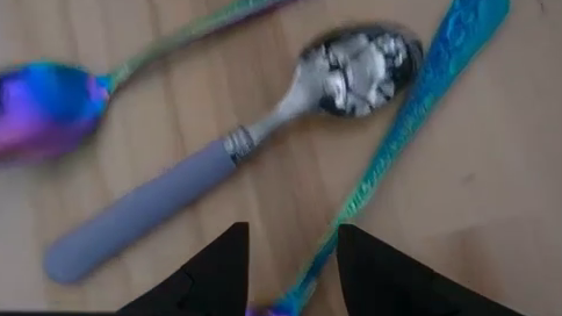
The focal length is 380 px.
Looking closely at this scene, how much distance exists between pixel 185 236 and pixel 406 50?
10.6 centimetres

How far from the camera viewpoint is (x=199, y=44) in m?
0.15

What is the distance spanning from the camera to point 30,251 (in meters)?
0.14

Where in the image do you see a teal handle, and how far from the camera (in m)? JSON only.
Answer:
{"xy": [429, 83], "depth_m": 0.138}

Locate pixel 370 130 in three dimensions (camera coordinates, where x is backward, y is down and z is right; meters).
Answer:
(-0.138, -0.010, 0.032)

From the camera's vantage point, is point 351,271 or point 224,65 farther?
point 224,65

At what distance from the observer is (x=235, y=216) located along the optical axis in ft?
0.45

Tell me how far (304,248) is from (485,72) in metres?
0.09

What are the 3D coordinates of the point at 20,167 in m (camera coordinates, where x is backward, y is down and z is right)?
(-0.151, 0.004, -0.109)

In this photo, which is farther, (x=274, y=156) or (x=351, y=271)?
(x=274, y=156)

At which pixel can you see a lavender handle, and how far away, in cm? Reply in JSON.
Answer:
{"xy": [160, 193], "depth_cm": 13.5}

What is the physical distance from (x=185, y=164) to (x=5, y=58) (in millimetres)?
103

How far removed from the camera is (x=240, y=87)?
14.8 centimetres

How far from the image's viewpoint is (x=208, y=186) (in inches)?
5.38

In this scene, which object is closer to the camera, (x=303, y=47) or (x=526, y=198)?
(x=526, y=198)

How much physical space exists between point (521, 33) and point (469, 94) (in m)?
0.03

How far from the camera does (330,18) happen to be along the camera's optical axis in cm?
15.0

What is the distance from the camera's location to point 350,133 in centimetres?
13.9

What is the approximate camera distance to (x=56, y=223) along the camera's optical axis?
14.4cm
